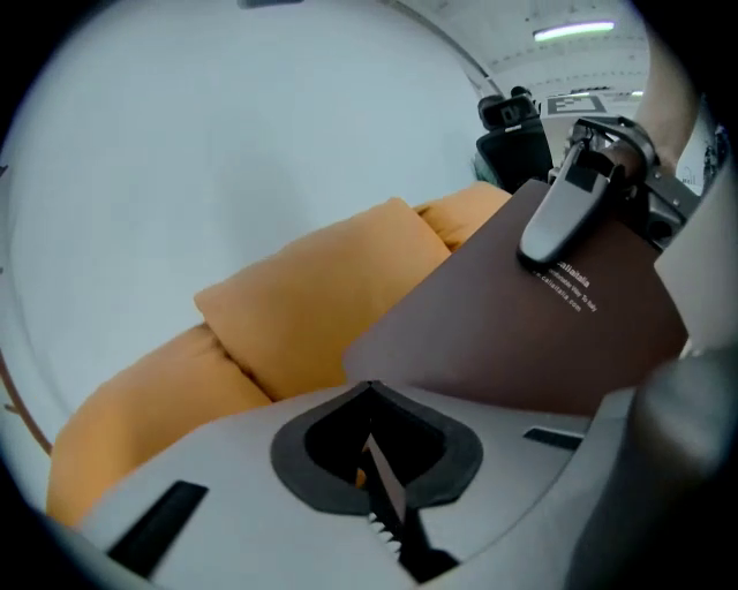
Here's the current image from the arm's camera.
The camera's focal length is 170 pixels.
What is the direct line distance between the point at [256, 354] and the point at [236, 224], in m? About 0.346 m.
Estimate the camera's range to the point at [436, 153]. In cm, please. About 73.4 cm.
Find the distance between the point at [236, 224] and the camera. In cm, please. About 34.1 cm.
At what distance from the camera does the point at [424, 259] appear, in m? About 0.288 m.
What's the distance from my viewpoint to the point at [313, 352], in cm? About 19.9 cm.
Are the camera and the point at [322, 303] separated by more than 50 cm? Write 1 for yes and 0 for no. 0
